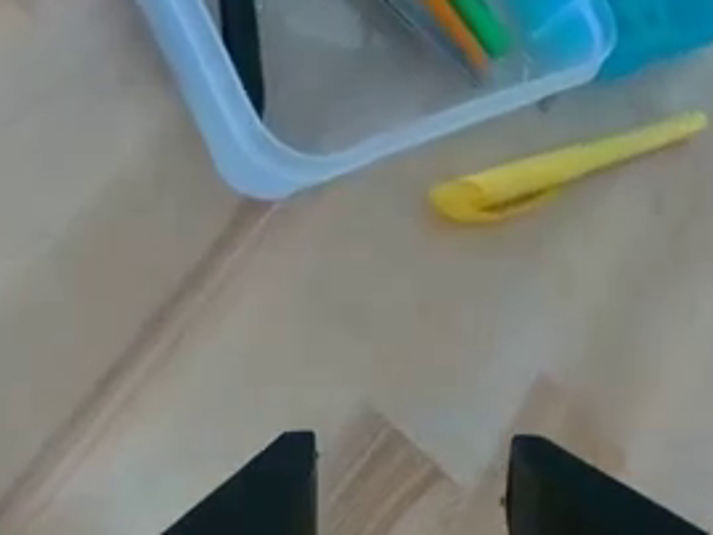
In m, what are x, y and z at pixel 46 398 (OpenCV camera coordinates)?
(-0.073, 0.031, 0.198)

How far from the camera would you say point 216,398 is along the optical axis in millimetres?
218

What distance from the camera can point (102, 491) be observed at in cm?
19.8

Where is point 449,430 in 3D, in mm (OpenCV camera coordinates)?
(27, 48, 250)

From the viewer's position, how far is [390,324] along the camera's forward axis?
9.86 inches

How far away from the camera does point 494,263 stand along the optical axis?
0.276 meters

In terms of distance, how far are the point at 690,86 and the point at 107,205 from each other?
0.245 m

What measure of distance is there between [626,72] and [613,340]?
0.099 m

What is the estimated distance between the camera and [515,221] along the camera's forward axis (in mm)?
286

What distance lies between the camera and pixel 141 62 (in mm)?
235

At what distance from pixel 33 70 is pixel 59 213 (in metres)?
0.038

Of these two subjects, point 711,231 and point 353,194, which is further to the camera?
point 711,231

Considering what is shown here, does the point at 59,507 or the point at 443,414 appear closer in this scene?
the point at 59,507

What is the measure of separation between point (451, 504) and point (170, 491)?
0.272 ft

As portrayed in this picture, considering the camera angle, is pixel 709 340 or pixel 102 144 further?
pixel 709 340

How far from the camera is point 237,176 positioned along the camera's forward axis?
227 millimetres

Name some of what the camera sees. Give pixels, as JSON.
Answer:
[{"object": "tray", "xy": [276, 101]}]

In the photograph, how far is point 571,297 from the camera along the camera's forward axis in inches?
11.35
